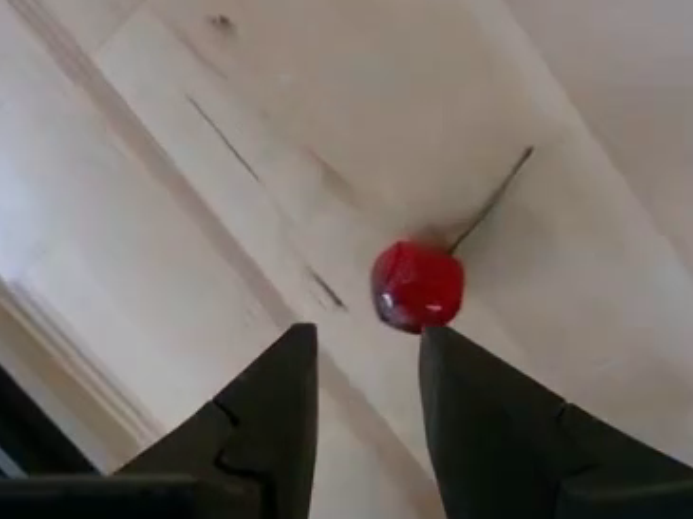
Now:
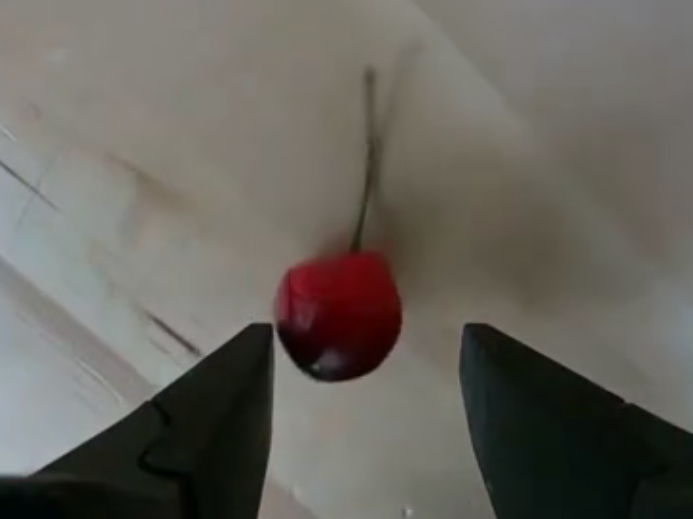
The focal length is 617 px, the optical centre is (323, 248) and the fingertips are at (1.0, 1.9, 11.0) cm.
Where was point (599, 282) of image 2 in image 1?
[652, 303]
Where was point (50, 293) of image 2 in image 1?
[245, 248]
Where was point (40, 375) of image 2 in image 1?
[223, 307]
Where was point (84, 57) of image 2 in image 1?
[304, 79]
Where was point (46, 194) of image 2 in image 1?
[257, 174]
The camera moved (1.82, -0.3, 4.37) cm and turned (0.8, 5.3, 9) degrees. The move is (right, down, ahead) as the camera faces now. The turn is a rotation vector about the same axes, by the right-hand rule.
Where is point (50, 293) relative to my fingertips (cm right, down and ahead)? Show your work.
Same point in image 1: (245, 248)
Lens distortion: small
Without the rotation = (245, 248) rotated by (-0.8, -5.3, -9) degrees = (188, 274)
Parallax in x = 188 - 50 = 138 px
Pixels from centre = 188 - 323 = -135 px
Depth = (focal length * move right - pixels from centre * move ahead) / parallax = (617 * 1.82 - (-135) * 4.37) / 138 = (1122.94 - (-589.95)) / 138 = 1712.89 / 138 = 12.4 cm
Right of the camera = (x - centre x) * depth / focal length = (50 - 323) * 12.4 / 617 = -5.5 cm
Down from the camera = (y - centre y) * depth / focal length = (293 - 248) * 12.4 / 617 = 0.9 cm
From the fingertips = (right, down, depth) - fingertips = (-5.5, 0.9, 12.4) - (1.0, 1.9, 11.0) = (-6.5, -1.0, 1.4) cm
Is that point where the fingertips would close? no
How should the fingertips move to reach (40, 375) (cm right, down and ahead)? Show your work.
Same point in image 1: (223, 307)
Lens distortion: small
Without the rotation = (223, 307) rotated by (-0.8, -5.3, -9) degrees = (175, 337)
Parallax in x = 175 - 40 = 135 px
Pixels from centre = 175 - 323 = -148 px
Depth = (focal length * move right - pixels from centre * move ahead) / parallax = (617 * 1.82 - (-148) * 4.37) / 135 = (1122.94 - (-646.76)) / 135 = 1769.7 / 135 = 13.1 cm
Right of the camera = (x - centre x) * depth / focal length = (40 - 323) * 13.1 / 617 = -6.0 cm
Down from the camera = (y - centre y) * depth / focal length = (375 - 248) * 13.1 / 617 = 2.7 cm
From the fingertips = (right, down, depth) - fingertips = (-6.0, 2.7, 13.1) - (1.0, 1.9, 11.0) = (-7.0, 0.8, 2.1) cm
Is that point where the fingertips would close? no
